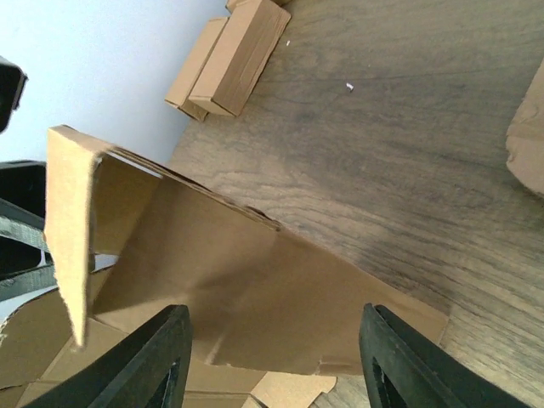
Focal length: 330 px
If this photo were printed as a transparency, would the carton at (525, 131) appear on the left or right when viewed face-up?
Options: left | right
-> right
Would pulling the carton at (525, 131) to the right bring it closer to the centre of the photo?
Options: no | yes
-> no
